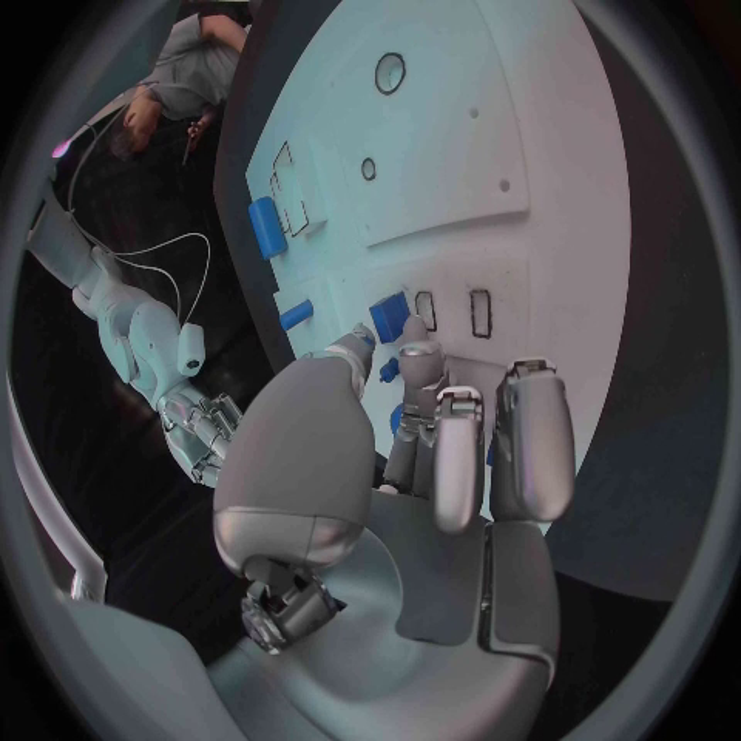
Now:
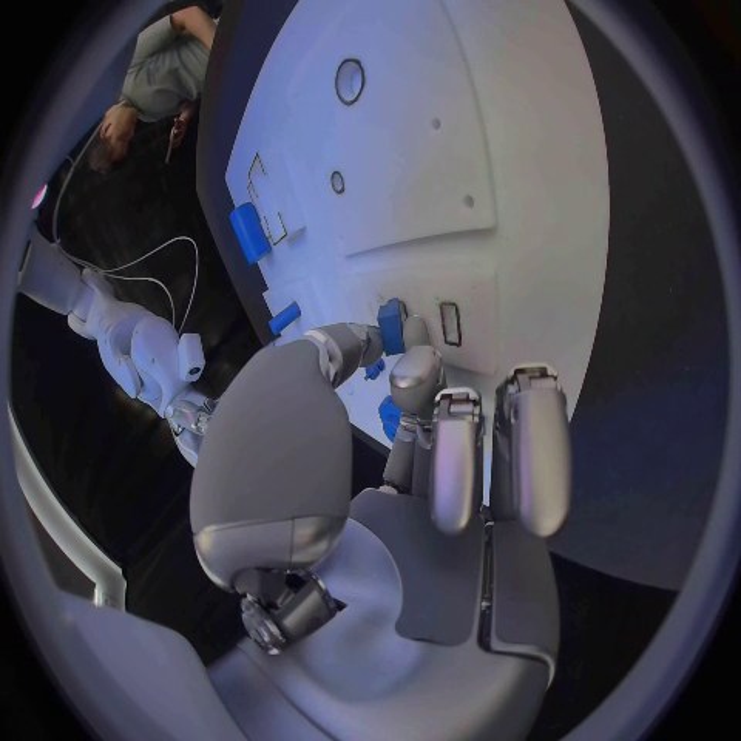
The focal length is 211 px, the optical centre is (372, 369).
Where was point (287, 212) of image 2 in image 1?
[311, 201]
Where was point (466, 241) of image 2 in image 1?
[499, 227]
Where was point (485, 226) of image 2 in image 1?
[520, 209]
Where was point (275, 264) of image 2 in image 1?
[289, 263]
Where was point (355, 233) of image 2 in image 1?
[383, 221]
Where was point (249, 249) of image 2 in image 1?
[264, 242]
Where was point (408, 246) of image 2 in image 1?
[438, 234]
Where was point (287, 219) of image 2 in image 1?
[311, 209]
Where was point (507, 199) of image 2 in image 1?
[539, 186]
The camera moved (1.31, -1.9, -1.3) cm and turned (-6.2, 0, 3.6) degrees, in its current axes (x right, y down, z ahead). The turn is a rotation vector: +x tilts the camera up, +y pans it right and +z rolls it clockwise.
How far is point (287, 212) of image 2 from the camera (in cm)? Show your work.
Same point in image 1: (311, 201)
Lens distortion: too large to triangulate
Estimated depth ≈ 15.5 cm
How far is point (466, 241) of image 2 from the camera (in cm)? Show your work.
Same point in image 1: (499, 227)
Lens distortion: too large to triangulate
Estimated depth ≈ 9.2 cm
